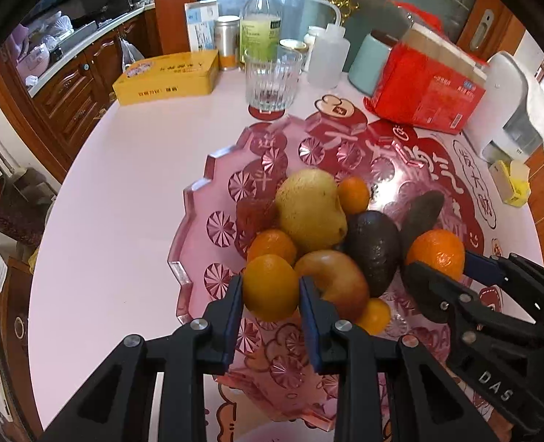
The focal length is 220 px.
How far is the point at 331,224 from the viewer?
0.17 metres

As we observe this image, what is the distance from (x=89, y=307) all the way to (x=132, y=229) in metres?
0.10

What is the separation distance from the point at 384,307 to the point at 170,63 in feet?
1.51

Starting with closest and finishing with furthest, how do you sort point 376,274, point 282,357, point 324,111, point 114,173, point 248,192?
1. point 282,357
2. point 376,274
3. point 248,192
4. point 114,173
5. point 324,111

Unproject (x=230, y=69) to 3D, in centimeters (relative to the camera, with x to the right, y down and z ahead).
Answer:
(-7.9, -29.5, 35.9)

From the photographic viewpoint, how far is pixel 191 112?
0.30m

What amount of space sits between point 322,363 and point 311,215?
0.379ft

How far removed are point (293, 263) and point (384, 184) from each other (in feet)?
0.47

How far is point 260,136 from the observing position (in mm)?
199

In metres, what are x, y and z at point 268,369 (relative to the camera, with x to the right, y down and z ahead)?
(-0.002, 0.100, 0.128)

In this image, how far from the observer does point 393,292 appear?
0.20 m

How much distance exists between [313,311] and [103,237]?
24.2 cm

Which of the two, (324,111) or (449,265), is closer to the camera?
(449,265)

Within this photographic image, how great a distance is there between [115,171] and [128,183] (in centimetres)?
3.6

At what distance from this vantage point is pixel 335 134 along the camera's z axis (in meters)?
0.22

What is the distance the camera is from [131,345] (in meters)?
0.06

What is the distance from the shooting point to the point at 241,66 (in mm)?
362

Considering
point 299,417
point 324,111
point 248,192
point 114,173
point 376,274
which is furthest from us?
point 324,111

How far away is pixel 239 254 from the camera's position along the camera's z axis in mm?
183

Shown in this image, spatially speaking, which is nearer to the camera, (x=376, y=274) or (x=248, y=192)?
(x=376, y=274)

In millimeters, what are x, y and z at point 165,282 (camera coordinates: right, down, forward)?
(-103, 59, 194)

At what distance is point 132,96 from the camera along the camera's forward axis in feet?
0.96

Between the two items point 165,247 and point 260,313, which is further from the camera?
point 165,247
